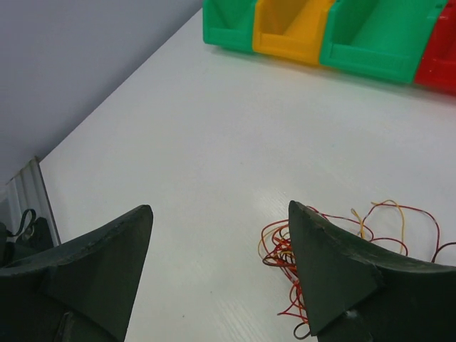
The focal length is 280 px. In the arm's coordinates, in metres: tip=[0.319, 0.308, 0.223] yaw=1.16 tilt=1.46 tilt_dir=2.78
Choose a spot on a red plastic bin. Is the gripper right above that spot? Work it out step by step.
Red plastic bin: pixel (436, 73)
Spot straight below the gripper: (297, 282)
Gap right in the picture ≈ 0.190 m
Gap up in the picture ≈ 0.190 m
Picture right, in the arm's axes = (cos(yaw), sin(yaw)) = (cos(1.16), sin(1.16)) = (0.399, 0.917)
Picture up, in the arm's axes = (-sin(yaw), cos(yaw)) = (-0.917, 0.399)
Move = gap right · picture right + gap up · picture up = 0.190 · (0.399, 0.917) + 0.190 · (-0.917, 0.399) = (-0.098, 0.250) m
Goal = tip + move = (0.319, 0.308) + (-0.098, 0.250) = (0.221, 0.558) m
Distance to move = √((-0.098)² + 0.250²) = 0.269 m
Lined up (within 0.02 m)? 0.269 ≥ 0.02, so no
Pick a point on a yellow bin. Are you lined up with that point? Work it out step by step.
Yellow bin: pixel (288, 26)
Spot straight below the gripper: (297, 282)
Gap right in the picture ≈ 0.050 m (measured parallel to the ground, though from here the point appears left of the landing spot)
Gap up in the picture ≈ 0.408 m
Picture right, in the arm's axes = (cos(yaw), sin(yaw)) = (cos(1.16), sin(1.16)) = (0.399, 0.917)
Picture up, in the arm's axes = (-sin(yaw), cos(yaw)) = (-0.917, 0.399)
Move = gap right · picture right + gap up · picture up = 0.050 · (0.399, 0.917) + 0.408 · (-0.917, 0.399) = (-0.354, 0.209) m
Goal = tip + move = (0.319, 0.308) + (-0.354, 0.209) = (-0.035, 0.517) m
Distance to move = √((-0.354)² + 0.209²) = 0.411 m
Lined up (within 0.02 m)? 0.411 ≥ 0.02, so no
